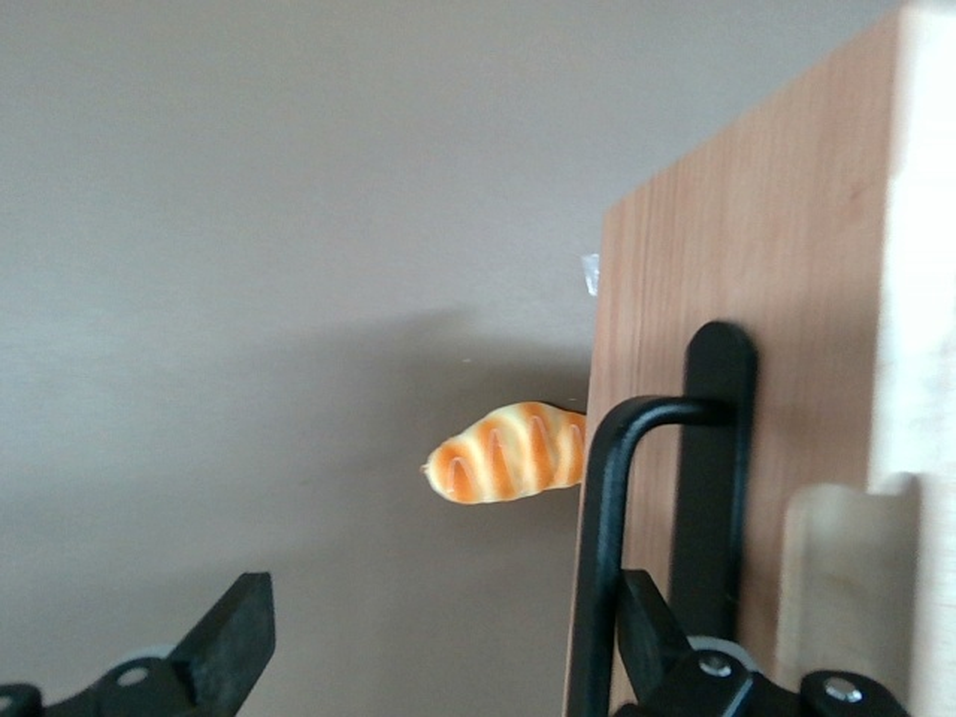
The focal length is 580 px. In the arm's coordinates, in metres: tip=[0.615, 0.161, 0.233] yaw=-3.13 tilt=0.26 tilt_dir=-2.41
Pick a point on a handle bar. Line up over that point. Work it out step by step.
Handle bar: at (598, 553)
Spot straight below the gripper: (395, 444)
Error right in the picture ≈ 0.037 m
Error up in the picture ≈ 0.005 m (measured parallel to the ground, though from here the point appears below the landing spot)
Picture right, in the arm's axes = (cos(yaw), sin(yaw)) = (cos(-3.13), sin(-3.13)) = (-1.000, -0.012)
Picture up, in the arm's axes = (-sin(yaw), cos(yaw)) = (0.012, -1.000)
Move = error right × picture right + error up × picture up = 0.037 × (-1.000, -0.012) + 0.005 × (0.012, -1.000) = (-0.037, -0.005) m
Goal = tip + move = (0.615, 0.161) + (-0.037, -0.005) = (0.578, 0.156) m
Distance to move = √((-0.037)² + (-0.005)²) = 0.037 m
Lined up before moving (within 0.02 m)? 0.037 ≥ 0.02, so no
